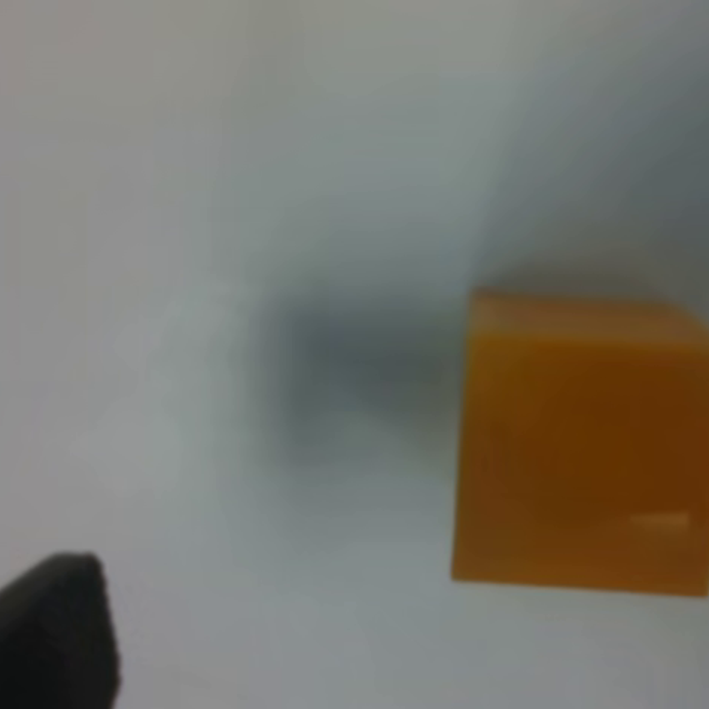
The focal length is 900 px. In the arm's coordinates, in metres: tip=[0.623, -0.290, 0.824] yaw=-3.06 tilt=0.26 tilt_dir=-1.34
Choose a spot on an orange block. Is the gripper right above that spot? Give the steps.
Orange block: at (596, 417)
Going straight down, the gripper lands at: (459, 526)
Error right in the picture ~ 0.021 m
Error up in the picture ~ 0.018 m
Picture right, in the arm's axes = (cos(yaw), sin(yaw)) = (cos(-3.06), sin(-3.06)) = (-0.997, -0.082)
Picture up, in the arm's axes = (-sin(yaw), cos(yaw)) = (0.082, -0.997)
Move = error right * picture right + error up * picture up = 0.021 * (-0.997, -0.082) + 0.018 * (0.082, -0.997) = (-0.019, -0.020) m
Target = tip + move = (0.623, -0.290) + (-0.019, -0.020) = (0.604, -0.310) m
Distance to move = sqrt((-0.019)**2 + (-0.020)**2) = 0.028 m
Lined up (within 0.02 m)? 0.028 >= 0.02, so no
